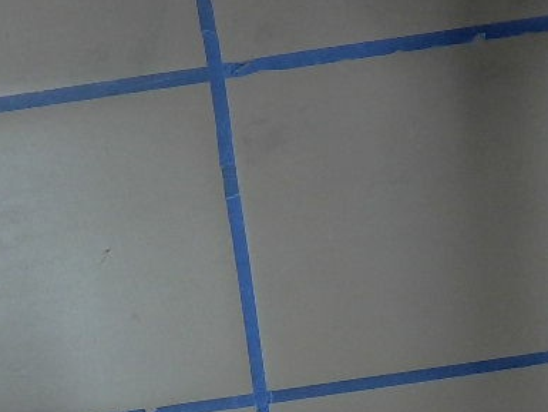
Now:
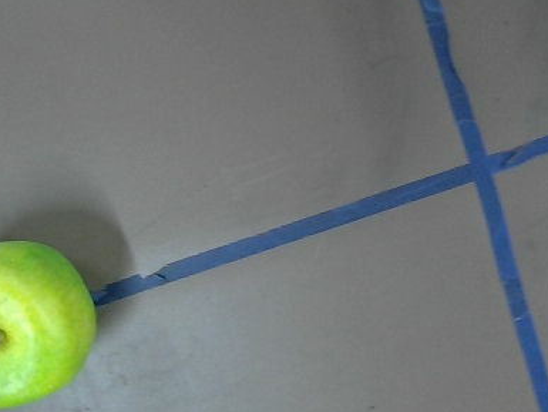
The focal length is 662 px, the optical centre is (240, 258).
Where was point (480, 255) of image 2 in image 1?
[207, 142]
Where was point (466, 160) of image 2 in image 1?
[205, 63]
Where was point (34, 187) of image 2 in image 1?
out of view
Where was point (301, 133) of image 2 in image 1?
[78, 14]
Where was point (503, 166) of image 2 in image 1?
[233, 73]
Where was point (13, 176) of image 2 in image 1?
out of view
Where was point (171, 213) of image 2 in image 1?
out of view
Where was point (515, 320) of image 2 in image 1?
[228, 199]
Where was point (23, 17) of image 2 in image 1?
out of view
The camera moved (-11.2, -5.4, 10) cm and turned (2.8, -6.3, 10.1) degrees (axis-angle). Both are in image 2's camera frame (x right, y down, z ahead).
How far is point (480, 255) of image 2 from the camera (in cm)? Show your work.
Match in image 1: (207, 142)
Lens distortion: small
With the camera's turn undone = (207, 142) rotated by (-2.8, 6.3, -10.1) degrees = (263, 176)
Disparity in x = 263 − 480 = -217 px
Pixels from centre = 263 − 240 = 23 px
Depth = (focal length × move right − pixels from centre × move ahead) ÷ disparity = (662 × (-11.2) − 23 × 10) ÷ (-217) = (-7414.4 − 230) ÷ (-217) = -7644.4 ÷ (-217) = 35.2 cm
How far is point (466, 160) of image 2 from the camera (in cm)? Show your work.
Match in image 1: (205, 63)
Lens distortion: small
With the camera's turn undone = (205, 63) rotated by (-2.8, 6.3, -10.1) degrees = (247, 101)
Disparity in x = 247 − 466 = -219 px
Pixels from centre = 247 − 240 = 7 px
Depth = (focal length × move right − pixels from centre × move ahead) ÷ disparity = (662 × (-11.2) − 7 × 10) ÷ (-219) = (-7414.4 − 70) ÷ (-219) = -7484.4 ÷ (-219) = 34.2 cm
